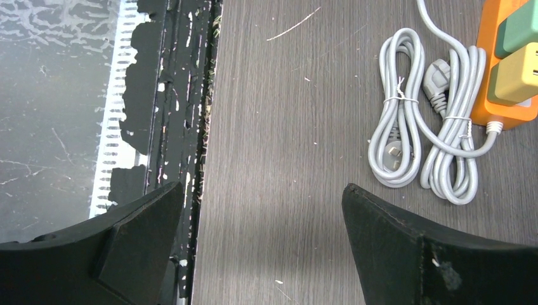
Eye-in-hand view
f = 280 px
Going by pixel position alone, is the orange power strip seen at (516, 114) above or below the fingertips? In the 2D image, the orange power strip seen at (516, 114) is above the fingertips.
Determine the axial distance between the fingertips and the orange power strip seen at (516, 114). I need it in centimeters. Depth-wise, along the approach, the orange power strip seen at (516, 114) lies in front of the fingers by 11.9 centimeters.
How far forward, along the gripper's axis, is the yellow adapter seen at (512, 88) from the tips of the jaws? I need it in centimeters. In the pointing direction, the distance still to close between the jaws and the yellow adapter seen at (512, 88) is 11.9 centimeters.
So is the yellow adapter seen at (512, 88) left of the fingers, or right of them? The yellow adapter seen at (512, 88) is positioned to the gripper's right.
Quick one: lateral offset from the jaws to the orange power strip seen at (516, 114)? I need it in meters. Taken left-right from the claw, the orange power strip seen at (516, 114) is located 0.250 meters right.
